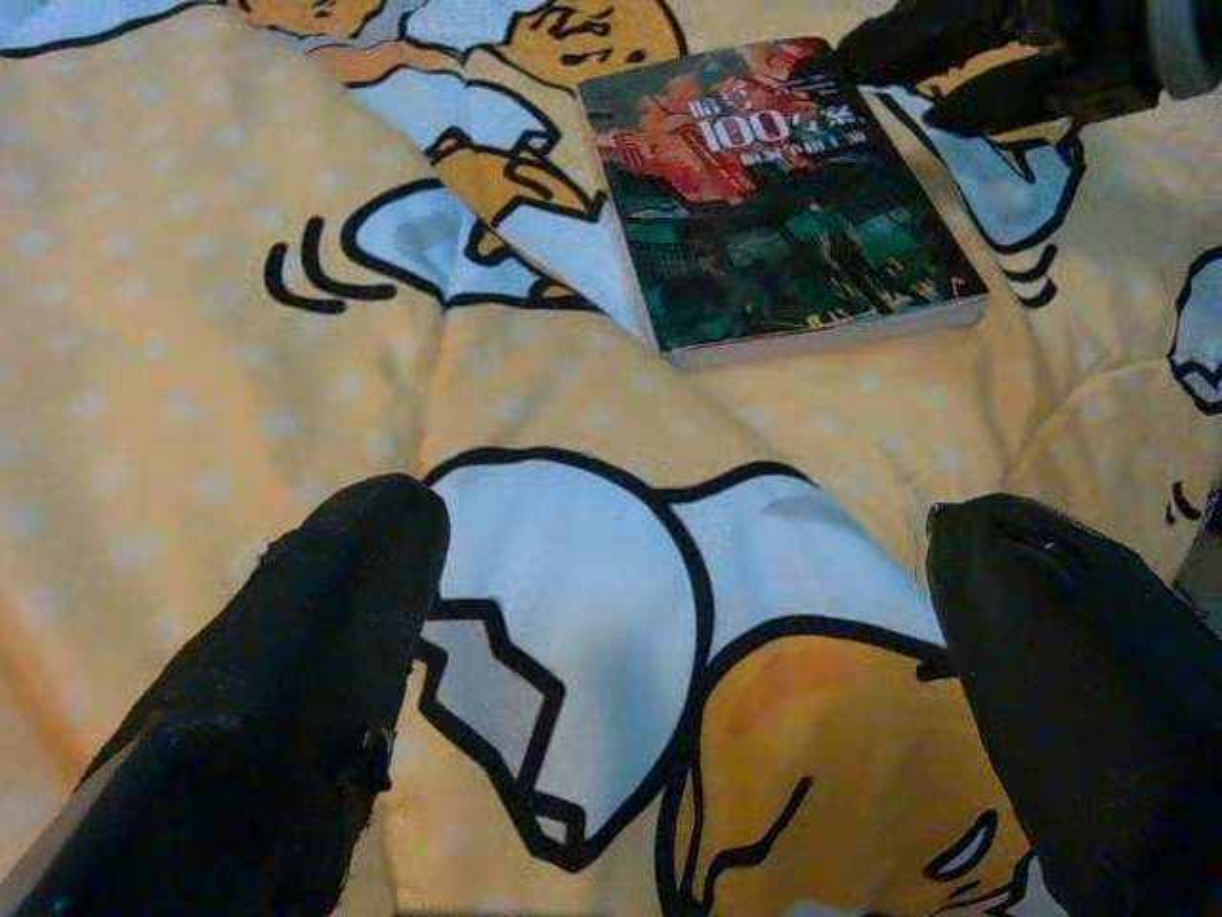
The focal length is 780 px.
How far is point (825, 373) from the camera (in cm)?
30.5
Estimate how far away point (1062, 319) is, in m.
0.340
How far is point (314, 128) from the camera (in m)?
0.308
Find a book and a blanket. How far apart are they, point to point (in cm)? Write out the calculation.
Book: pixel (774, 191), depth ≈ 35.7 cm
Blanket: pixel (575, 633), depth ≈ 22.4 cm
Difference across the image ≈ 19.2 cm
Depth difference = 35.7 - 22.4 = 13.3 cm
Distance = sqrt(difference across the image^2 + depth difference^2) = sqrt(19.2^2 + 13.3^2) = 23.4 cm
